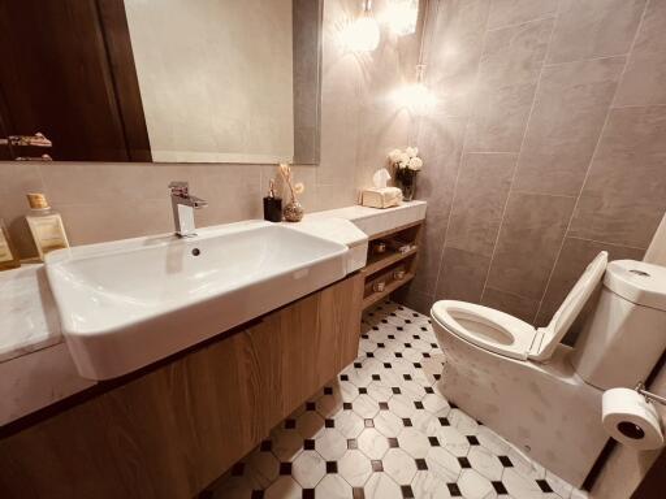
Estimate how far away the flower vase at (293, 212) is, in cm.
110.6
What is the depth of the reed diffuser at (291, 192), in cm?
110.6
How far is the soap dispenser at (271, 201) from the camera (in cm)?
107.4
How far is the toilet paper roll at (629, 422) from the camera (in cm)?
58.1
